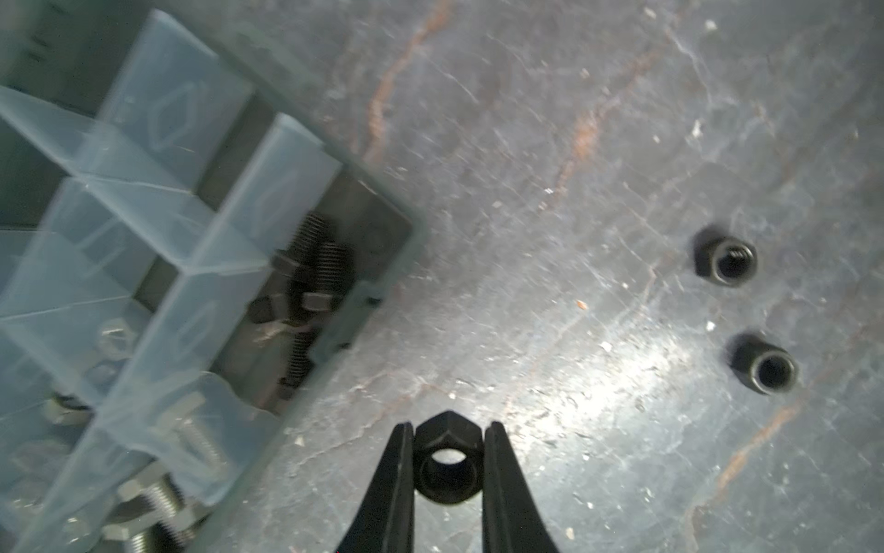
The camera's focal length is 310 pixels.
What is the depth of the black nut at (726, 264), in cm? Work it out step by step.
Physical size: about 2.2 cm
Edge pixels: (726, 237), (726, 285)
Apparent size = 285 - 237 = 48 px
Depth = focal length * physical size / apparent size = 310 * 2.2 / 48 = 14.2 cm
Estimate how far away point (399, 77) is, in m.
0.170
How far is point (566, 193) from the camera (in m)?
0.164
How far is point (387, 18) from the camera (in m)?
0.169
